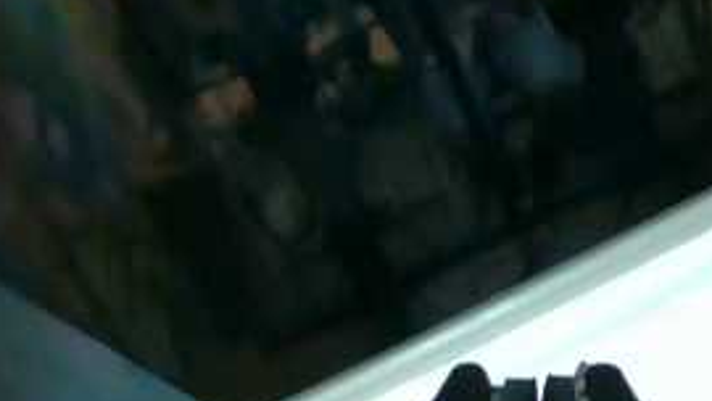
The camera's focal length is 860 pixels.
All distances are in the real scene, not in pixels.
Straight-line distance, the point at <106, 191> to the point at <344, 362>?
Close to 7.2 inches.
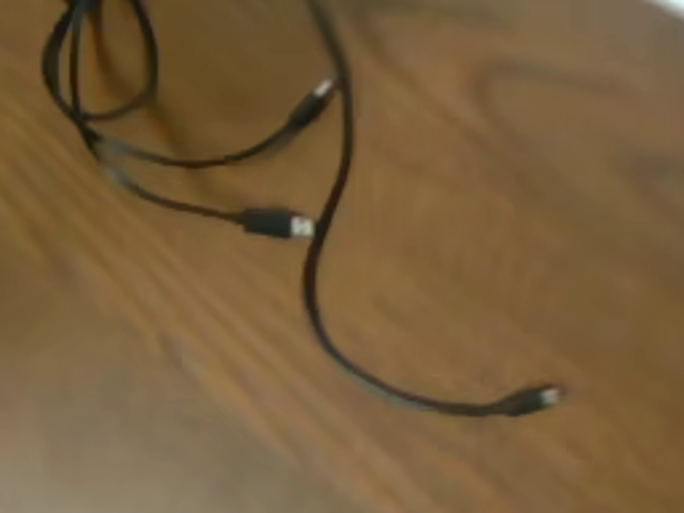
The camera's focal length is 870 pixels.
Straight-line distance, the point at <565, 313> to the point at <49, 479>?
Close to 11.5 inches.
